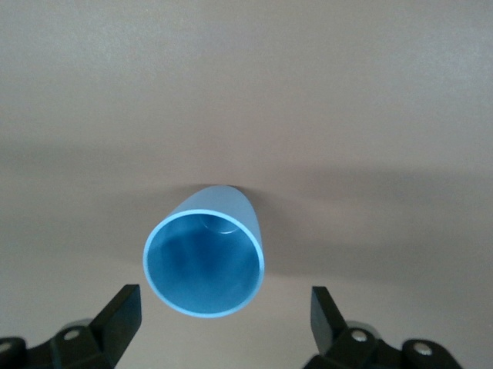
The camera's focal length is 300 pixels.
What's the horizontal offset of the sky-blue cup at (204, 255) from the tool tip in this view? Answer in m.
left by 0.027
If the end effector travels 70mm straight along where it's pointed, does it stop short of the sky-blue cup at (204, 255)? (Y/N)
Y
